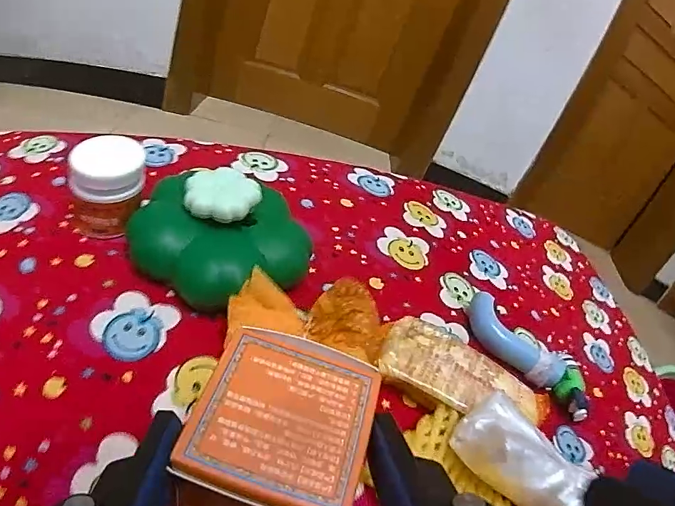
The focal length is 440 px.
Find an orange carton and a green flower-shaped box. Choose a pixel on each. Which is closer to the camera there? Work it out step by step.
Orange carton: at (267, 460), depth ≈ 9.9 cm
Green flower-shaped box: at (203, 260), depth ≈ 19.7 cm
Depths: 9.9 < 19.7
Closer to the camera: orange carton
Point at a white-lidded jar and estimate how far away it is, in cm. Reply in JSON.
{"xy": [104, 167], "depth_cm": 19.5}
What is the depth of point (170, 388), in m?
0.175
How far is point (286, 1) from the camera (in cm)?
128.0
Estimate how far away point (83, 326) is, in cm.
18.2
